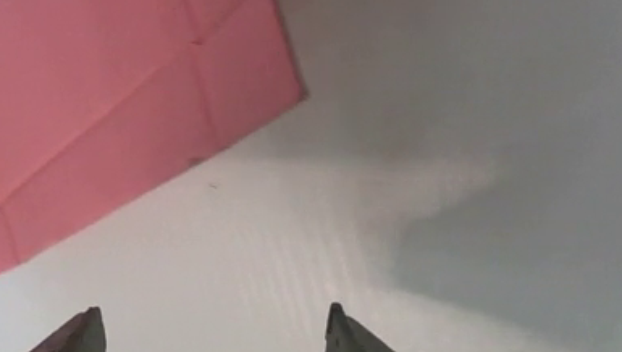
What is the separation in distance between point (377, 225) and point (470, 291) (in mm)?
24

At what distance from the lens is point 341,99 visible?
5.80 inches

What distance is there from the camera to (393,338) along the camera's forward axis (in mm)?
164

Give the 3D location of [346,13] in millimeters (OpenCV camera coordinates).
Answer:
(6, -31, 139)

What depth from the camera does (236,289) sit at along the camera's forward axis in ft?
0.628

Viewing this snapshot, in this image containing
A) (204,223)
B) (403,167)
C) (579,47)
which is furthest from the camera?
(204,223)

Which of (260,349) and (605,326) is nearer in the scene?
(605,326)

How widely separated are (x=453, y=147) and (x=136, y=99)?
0.087 meters

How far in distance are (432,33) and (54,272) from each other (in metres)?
0.179

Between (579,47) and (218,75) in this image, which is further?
(218,75)

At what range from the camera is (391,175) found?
147 millimetres

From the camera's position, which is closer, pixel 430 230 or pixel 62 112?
pixel 430 230

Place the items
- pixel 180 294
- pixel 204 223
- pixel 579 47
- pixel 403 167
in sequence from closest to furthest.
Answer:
1. pixel 579 47
2. pixel 403 167
3. pixel 204 223
4. pixel 180 294

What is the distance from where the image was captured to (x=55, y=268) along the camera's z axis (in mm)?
251

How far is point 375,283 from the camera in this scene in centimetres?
16.1

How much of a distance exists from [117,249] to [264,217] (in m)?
0.070

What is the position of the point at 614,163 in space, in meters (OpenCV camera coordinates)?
(0.049, -0.002, 0.121)

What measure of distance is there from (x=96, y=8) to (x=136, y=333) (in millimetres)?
112

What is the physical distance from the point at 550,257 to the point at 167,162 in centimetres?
9.8

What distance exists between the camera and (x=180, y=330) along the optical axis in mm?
216

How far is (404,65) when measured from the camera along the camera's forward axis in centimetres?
13.6

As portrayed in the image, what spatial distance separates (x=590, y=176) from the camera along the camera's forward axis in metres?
0.124

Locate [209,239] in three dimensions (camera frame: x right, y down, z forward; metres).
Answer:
(-0.028, 0.018, 0.190)
